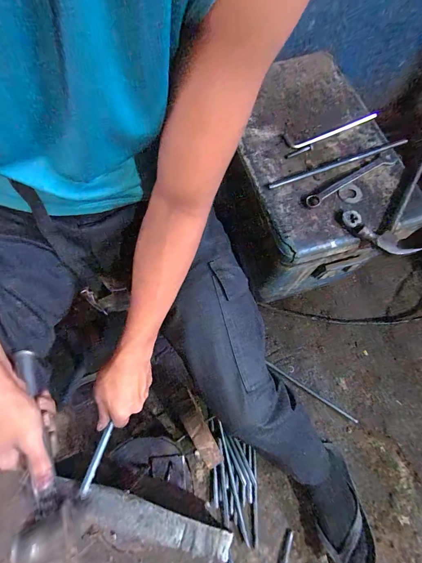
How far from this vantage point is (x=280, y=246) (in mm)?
537

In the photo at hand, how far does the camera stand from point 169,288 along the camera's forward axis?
0.377 metres

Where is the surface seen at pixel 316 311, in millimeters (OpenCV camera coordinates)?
(323, 92, 875)

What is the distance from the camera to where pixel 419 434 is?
30.29 inches

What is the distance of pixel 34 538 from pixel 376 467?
82.7 centimetres

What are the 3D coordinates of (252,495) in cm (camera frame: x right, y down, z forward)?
(10.2, 52.8, 71.0)

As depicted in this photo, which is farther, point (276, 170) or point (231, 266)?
point (276, 170)

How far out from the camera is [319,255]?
54.4cm

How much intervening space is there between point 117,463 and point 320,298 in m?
0.682

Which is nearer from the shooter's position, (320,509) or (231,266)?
(231,266)

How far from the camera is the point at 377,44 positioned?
0.649 metres

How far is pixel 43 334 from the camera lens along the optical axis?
45.0 cm

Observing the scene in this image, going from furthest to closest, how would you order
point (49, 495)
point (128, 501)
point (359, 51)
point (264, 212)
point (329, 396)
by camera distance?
point (329, 396)
point (359, 51)
point (264, 212)
point (128, 501)
point (49, 495)

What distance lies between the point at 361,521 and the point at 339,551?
8.1cm

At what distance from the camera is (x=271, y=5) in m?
0.189

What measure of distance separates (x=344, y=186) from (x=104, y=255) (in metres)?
0.486

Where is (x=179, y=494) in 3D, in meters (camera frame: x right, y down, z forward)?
(-0.059, 0.406, 0.546)

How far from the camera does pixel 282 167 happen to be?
0.597m

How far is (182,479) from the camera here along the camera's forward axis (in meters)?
0.562

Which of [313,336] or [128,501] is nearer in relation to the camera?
[128,501]

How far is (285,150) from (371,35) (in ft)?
1.115

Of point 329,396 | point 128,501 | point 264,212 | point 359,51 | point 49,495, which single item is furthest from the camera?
point 329,396
